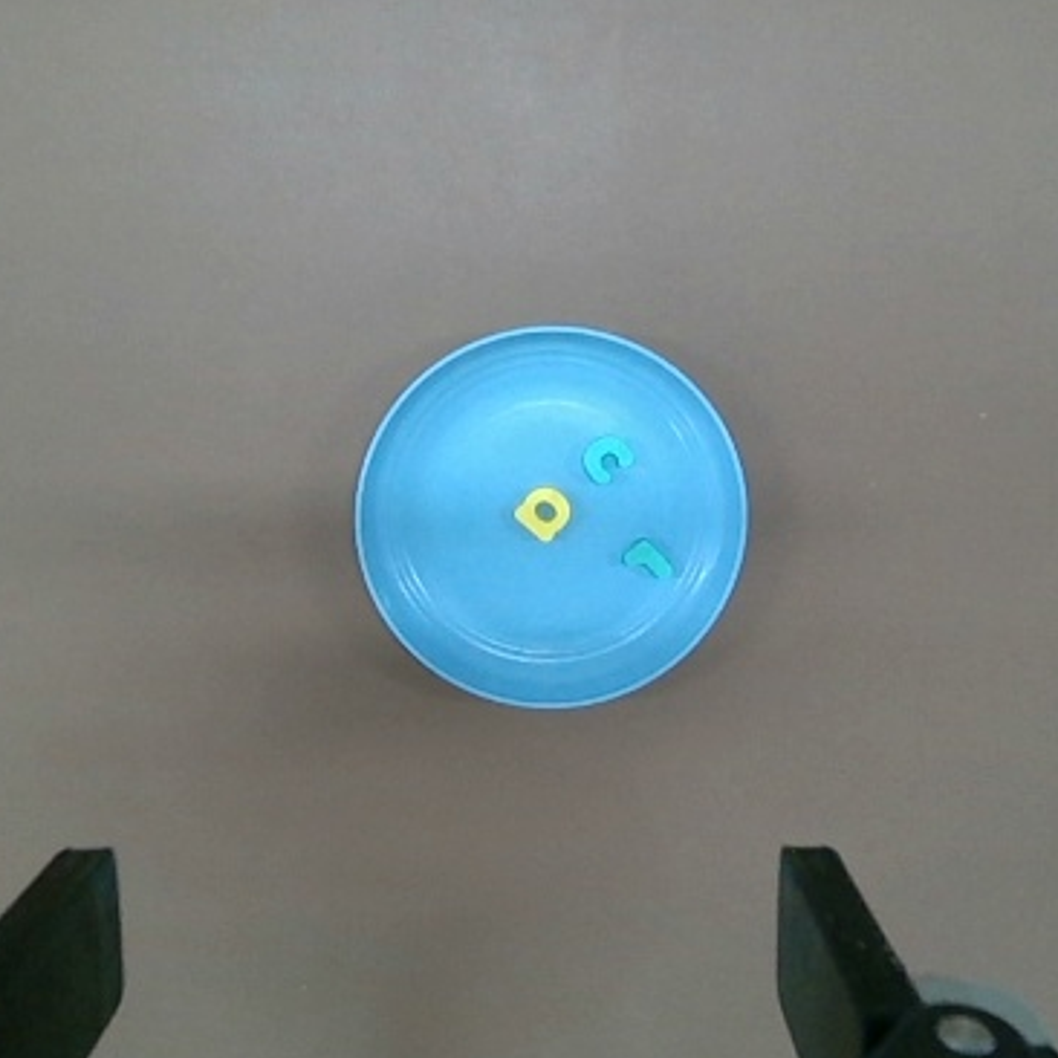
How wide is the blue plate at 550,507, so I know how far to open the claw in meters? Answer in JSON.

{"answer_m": 0.197}

